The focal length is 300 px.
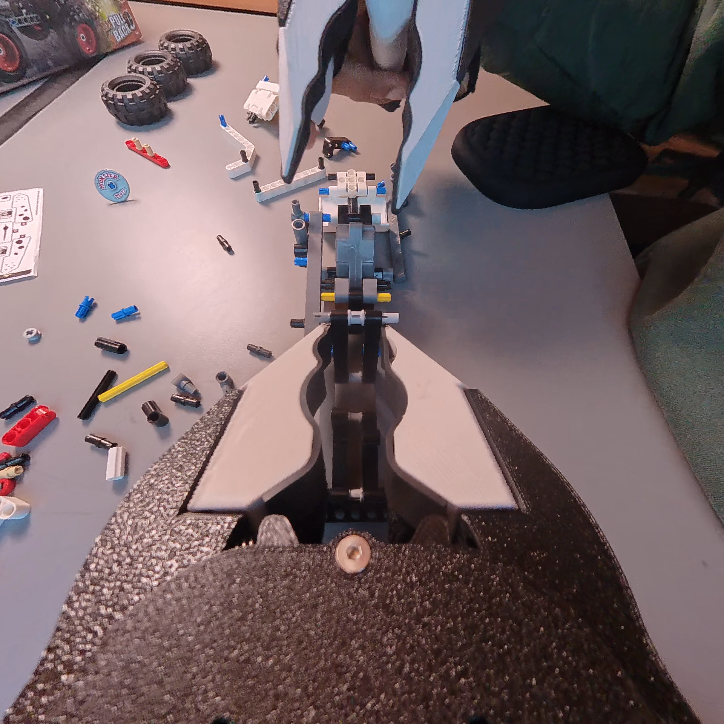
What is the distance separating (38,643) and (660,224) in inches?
24.30

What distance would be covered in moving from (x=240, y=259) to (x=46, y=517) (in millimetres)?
190

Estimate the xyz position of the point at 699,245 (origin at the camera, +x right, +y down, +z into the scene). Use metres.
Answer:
(0.241, -0.083, 0.217)

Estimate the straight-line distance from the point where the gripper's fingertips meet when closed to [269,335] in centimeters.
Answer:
8.4

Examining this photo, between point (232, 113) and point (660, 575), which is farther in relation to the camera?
point (232, 113)

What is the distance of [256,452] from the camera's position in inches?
2.96

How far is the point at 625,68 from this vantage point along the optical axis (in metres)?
0.254

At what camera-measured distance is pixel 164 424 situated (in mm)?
176

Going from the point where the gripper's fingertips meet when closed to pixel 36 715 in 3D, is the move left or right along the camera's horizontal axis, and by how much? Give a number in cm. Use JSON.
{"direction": "left", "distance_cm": 4.2}

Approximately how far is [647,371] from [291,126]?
264mm

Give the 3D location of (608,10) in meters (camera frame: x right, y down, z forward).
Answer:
(0.185, -0.264, 0.228)

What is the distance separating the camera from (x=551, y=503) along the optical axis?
6.4 cm

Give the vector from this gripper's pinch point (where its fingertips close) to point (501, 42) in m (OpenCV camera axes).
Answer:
(0.112, -0.243, 0.092)

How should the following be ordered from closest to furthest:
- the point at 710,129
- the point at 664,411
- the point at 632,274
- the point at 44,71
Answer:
the point at 664,411, the point at 632,274, the point at 710,129, the point at 44,71

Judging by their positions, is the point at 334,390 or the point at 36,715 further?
the point at 334,390

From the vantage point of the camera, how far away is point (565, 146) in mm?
288

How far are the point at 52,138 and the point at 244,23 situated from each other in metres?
0.331

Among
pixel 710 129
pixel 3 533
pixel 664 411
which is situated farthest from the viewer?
pixel 710 129

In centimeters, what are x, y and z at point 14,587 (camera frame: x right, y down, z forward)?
(-16.0, 10.4, 14.0)

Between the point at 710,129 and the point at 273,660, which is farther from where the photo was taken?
the point at 710,129

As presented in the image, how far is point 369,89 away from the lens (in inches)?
8.04

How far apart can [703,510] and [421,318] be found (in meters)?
0.190

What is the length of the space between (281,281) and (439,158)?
0.715 ft

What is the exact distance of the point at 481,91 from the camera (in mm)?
374

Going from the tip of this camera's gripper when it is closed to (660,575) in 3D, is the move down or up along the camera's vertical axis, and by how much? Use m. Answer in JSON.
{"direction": "down", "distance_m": 0.121}

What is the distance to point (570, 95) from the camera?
28.1 cm

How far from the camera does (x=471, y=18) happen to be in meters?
0.144
